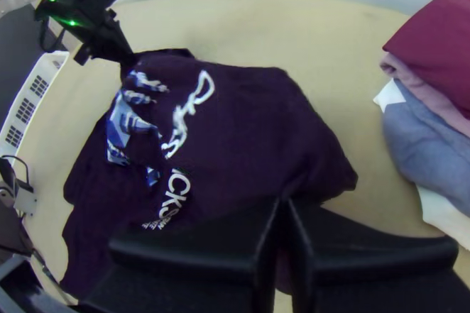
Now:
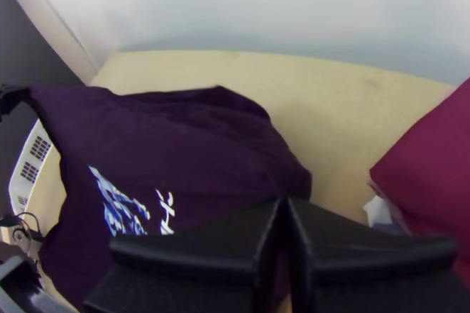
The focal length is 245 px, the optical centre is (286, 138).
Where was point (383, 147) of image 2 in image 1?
[383, 57]
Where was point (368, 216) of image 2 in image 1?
[381, 108]
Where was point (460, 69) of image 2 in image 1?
hidden
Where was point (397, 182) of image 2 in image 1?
[409, 47]
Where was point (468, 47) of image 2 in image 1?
out of view
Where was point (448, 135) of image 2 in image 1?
[443, 14]
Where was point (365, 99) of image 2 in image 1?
[364, 23]
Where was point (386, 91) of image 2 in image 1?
[382, 20]
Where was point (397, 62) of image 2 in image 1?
[389, 3]
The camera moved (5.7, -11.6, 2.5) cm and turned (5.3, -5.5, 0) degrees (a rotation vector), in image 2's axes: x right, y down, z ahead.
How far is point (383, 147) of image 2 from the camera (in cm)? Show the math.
Match in image 1: (383, 57)
Lens distortion: too large to triangulate
Depth by eye ≈ 34.1 cm
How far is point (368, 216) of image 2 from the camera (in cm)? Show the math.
Match in image 1: (381, 108)
Lens distortion: too large to triangulate
Depth by eye ≈ 28.3 cm
